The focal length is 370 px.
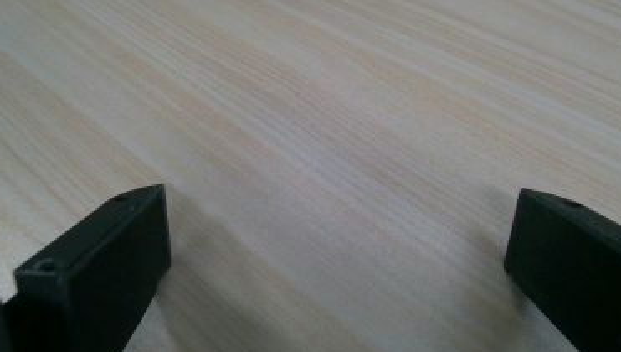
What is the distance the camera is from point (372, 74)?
0.424 feet

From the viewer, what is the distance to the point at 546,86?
12.9 centimetres

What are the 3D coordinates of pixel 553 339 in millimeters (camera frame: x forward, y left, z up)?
(91, -60, -40)

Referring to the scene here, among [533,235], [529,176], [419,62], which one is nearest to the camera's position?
[533,235]

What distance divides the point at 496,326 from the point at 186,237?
0.08 metres

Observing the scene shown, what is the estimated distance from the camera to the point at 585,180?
0.366 ft

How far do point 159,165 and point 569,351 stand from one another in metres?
0.12

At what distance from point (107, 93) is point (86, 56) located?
0.84 inches

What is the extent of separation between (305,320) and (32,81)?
0.408 ft

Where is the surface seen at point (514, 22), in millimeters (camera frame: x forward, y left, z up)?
(143, -80, 60)

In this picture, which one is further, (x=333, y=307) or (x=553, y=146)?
(x=553, y=146)

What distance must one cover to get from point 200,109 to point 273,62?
0.03 metres

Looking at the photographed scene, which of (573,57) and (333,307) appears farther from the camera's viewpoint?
(573,57)

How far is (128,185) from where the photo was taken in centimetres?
10.8

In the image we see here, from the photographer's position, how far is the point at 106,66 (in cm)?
12.9

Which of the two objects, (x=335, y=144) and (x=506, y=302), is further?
(x=335, y=144)

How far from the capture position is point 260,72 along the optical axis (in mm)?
129

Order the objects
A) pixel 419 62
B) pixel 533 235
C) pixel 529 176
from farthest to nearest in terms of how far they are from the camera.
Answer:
pixel 419 62 > pixel 529 176 > pixel 533 235

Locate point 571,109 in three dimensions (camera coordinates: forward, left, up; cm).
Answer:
(12.4, -8.8, 2.2)

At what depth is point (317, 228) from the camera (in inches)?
4.05

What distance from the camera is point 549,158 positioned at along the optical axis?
11.5 cm

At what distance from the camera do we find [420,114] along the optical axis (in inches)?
4.80
